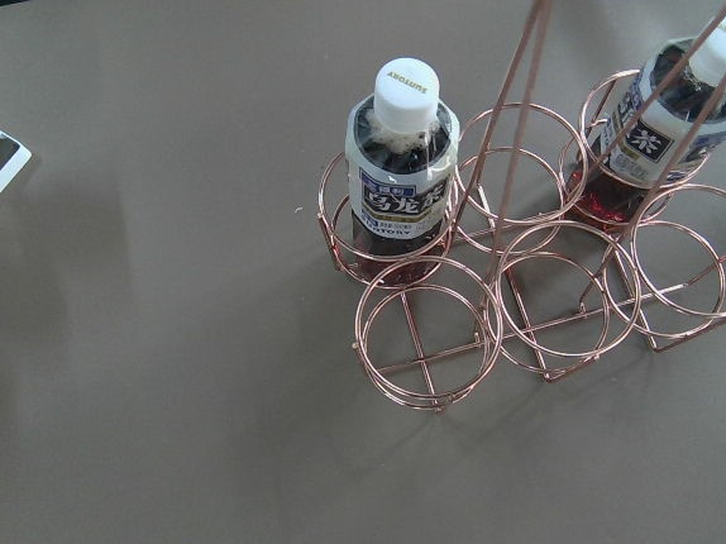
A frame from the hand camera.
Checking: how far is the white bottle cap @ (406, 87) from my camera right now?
Maybe 27.1 centimetres.
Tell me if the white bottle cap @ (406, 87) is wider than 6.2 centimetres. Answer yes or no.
No
